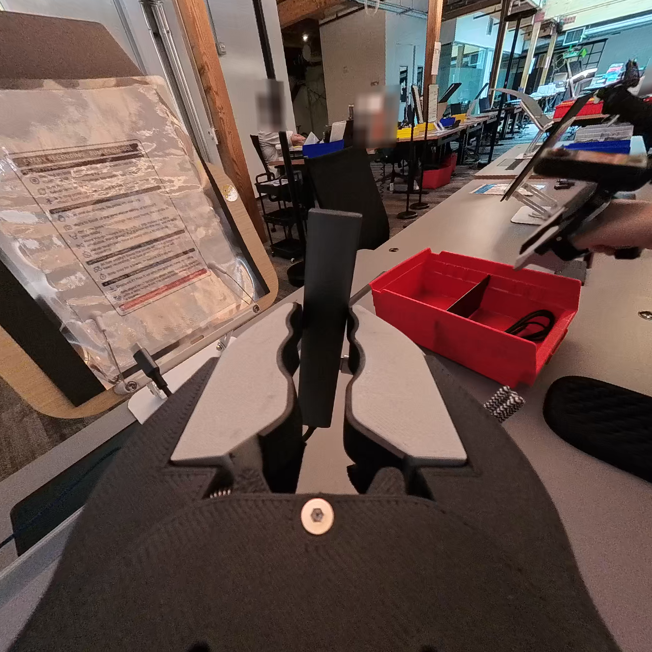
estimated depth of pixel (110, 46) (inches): 15
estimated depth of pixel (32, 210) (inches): 11
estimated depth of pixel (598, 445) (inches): 13
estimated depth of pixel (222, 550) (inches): 2
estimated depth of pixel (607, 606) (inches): 9
